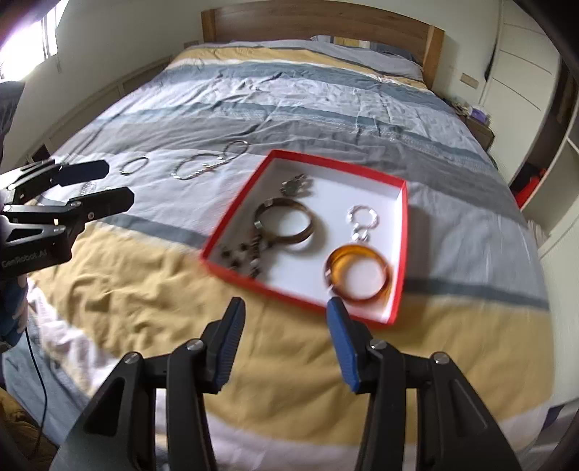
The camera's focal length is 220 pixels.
[request] How far are the spot at pixel (343, 120) and the red-rimmed white tray at (404, 232) from each other, in centimetres?
[reply] roughly 36.7 centimetres
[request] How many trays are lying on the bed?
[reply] There is one tray on the bed.
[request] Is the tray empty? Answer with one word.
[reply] No
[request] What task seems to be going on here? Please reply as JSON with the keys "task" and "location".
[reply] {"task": "sorting bracelets and similar loops into a container", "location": "on a bed"}
